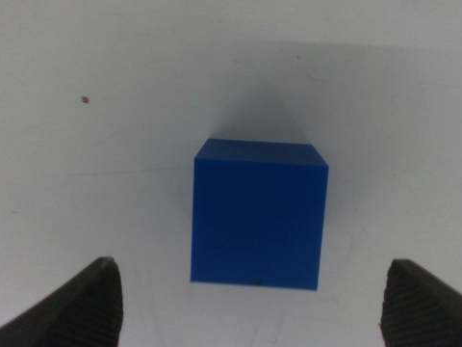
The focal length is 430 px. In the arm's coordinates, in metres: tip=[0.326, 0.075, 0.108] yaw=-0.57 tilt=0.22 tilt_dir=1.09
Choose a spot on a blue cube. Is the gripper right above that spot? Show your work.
Blue cube: at (260, 188)
Going straight down, the gripper lands at: (246, 245)
Offset right in the picture ≈ 0.005 m
Offset up in the picture ≈ 0.022 m
Picture right, in the arm's axes = (cos(yaw), sin(yaw)) = (cos(-0.57), sin(-0.57)) = (0.842, -0.540)
Picture up, in the arm's axes = (-sin(yaw), cos(yaw)) = (0.540, 0.842)
Move = offset right · picture right + offset up · picture up = 0.005 · (0.842, -0.540) + 0.022 · (0.540, 0.842) = (0.016, 0.016) m
Goal = tip + move = (0.326, 0.075) + (0.016, 0.016) = (0.342, 0.091) m
Length of the move = √(0.016² + 0.016²) = 0.023 m
Lined up (within 0.02 m)? 0.023 ≥ 0.02, so no
